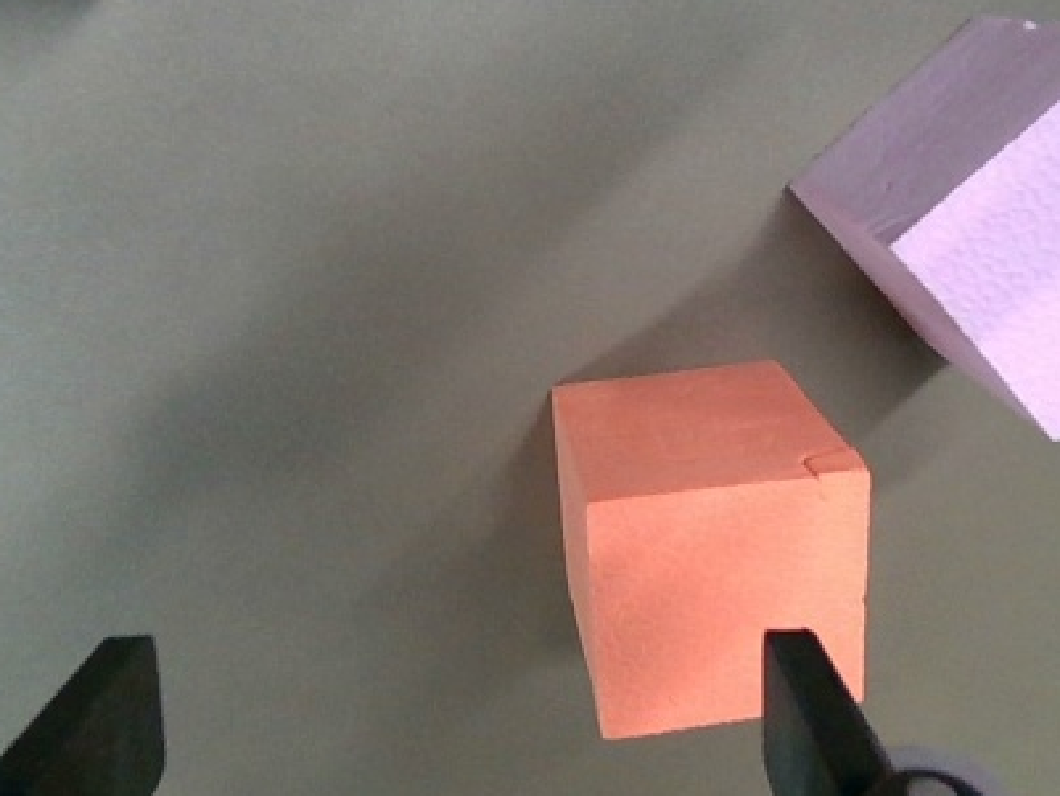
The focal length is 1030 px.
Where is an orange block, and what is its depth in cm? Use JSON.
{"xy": [717, 503], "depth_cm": 20.6}
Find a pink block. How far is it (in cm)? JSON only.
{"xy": [1040, 199], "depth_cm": 19.2}
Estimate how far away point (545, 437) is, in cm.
26.5
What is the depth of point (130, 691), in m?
0.137
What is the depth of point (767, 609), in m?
0.214
